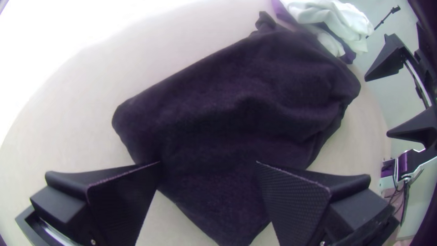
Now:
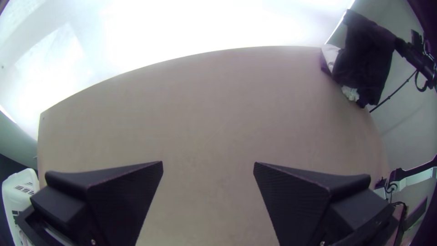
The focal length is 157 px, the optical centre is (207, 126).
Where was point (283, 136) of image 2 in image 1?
hidden
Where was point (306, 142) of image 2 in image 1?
hidden
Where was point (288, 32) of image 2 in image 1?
out of view
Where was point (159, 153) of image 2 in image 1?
out of view
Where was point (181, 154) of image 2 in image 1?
out of view
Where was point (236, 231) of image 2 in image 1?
out of view
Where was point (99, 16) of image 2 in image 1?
out of view
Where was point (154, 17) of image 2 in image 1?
out of view
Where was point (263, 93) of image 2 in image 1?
hidden
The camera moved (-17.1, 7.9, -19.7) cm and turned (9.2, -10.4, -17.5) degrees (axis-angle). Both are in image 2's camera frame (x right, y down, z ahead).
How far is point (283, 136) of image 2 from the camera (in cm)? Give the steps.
Match in image 1: hidden, so can't triangulate
Depth by eye ≈ 31.9 cm
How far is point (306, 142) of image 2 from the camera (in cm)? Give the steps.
Match in image 1: hidden, so can't triangulate
Depth by eye ≈ 31.9 cm
